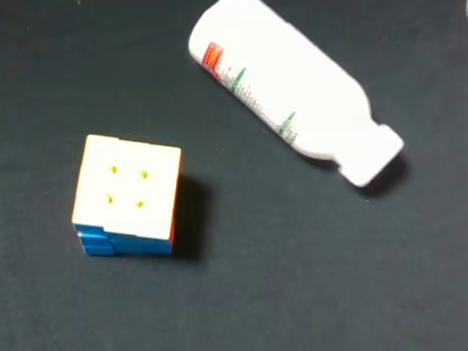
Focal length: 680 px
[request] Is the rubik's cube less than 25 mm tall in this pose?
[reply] nope
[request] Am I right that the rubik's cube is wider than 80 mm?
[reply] nope
